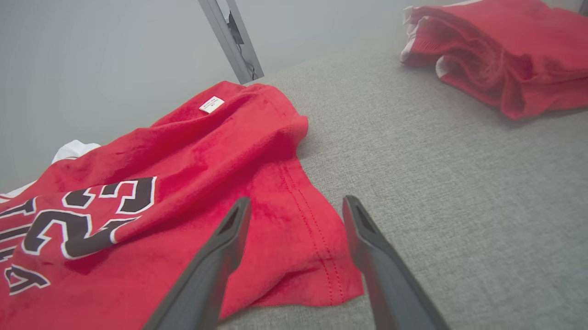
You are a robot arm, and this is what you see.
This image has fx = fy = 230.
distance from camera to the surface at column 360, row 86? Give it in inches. The camera is 8.9 in from the surface at column 360, row 86.
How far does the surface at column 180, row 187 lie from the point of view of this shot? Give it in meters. Roughly 0.182 m.
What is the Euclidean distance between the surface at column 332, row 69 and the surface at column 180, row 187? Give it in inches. About 8.5 in.
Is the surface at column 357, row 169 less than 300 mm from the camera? Yep.
